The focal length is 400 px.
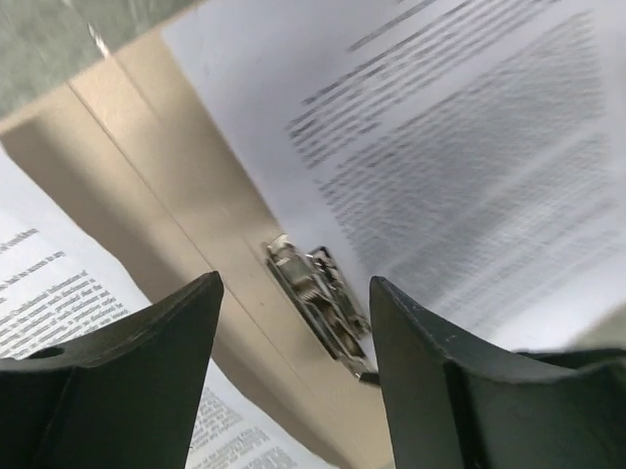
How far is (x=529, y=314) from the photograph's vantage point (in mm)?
272

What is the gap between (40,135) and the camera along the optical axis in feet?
0.50

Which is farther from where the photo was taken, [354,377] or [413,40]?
[354,377]

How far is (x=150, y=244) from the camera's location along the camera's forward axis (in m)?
0.18

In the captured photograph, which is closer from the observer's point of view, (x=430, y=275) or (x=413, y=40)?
(x=413, y=40)

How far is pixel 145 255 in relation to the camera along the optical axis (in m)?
0.18

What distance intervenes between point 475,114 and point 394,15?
0.216ft

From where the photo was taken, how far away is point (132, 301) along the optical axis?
0.613 ft

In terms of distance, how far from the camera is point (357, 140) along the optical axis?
0.19 m

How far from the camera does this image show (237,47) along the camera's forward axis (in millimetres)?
160

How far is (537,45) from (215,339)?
224 millimetres

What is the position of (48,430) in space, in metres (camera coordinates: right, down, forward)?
(-0.039, 0.029, 0.057)

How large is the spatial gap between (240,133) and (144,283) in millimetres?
84

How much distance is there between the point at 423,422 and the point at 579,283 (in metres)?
0.25

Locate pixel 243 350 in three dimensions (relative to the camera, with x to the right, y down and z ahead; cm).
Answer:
(-3.9, 6.4, 21.6)

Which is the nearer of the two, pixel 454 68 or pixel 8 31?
pixel 8 31

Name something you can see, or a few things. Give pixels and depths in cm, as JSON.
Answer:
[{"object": "metal clip", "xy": [318, 299], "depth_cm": 21.6}, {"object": "bare tan folder", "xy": [179, 183], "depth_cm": 17.4}]

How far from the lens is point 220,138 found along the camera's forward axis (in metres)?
0.17
